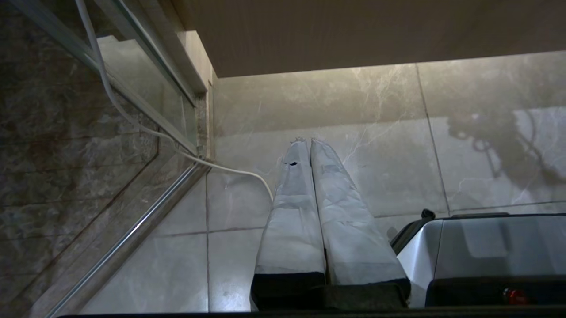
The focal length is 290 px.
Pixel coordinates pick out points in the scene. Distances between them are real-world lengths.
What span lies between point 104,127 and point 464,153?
93.9 cm

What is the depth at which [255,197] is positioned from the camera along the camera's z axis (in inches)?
28.25

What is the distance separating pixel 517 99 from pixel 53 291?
1246 mm

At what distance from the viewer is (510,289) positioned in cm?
43.5

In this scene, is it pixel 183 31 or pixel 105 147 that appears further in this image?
pixel 105 147

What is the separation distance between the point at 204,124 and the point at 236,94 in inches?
5.21

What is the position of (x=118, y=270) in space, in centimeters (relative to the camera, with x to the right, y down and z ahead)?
(-39.1, 25.0, 67.8)

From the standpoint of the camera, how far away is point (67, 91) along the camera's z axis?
77.9 centimetres

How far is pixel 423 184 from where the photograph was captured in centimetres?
71.9

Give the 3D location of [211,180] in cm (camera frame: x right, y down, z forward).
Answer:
(-18.3, 4.0, 73.0)

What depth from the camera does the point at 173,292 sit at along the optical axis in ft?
2.184

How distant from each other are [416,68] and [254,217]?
0.604 m

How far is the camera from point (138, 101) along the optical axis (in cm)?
41.9

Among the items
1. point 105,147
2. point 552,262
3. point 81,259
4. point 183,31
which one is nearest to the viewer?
point 552,262

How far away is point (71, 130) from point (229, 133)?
0.413m

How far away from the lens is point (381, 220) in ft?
2.296

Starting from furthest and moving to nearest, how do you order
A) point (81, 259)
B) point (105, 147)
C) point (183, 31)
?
point (105, 147) → point (81, 259) → point (183, 31)

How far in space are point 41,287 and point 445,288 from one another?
83.9 centimetres

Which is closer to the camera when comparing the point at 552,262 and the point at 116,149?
the point at 552,262

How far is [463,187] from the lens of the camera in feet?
2.349

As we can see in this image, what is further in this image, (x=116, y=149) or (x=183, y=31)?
(x=116, y=149)

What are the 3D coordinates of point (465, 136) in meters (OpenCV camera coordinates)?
(0.478, -0.074, 0.748)

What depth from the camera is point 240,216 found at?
2.317ft
